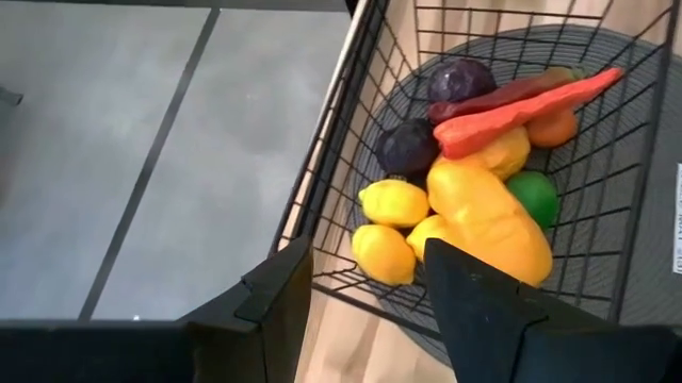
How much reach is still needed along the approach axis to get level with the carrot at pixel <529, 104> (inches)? 7.7
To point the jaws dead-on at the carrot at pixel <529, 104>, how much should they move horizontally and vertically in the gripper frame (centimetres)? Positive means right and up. (14.2, 2.9)
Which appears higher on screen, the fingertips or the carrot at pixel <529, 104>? the carrot at pixel <529, 104>
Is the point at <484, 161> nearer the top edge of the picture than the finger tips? yes
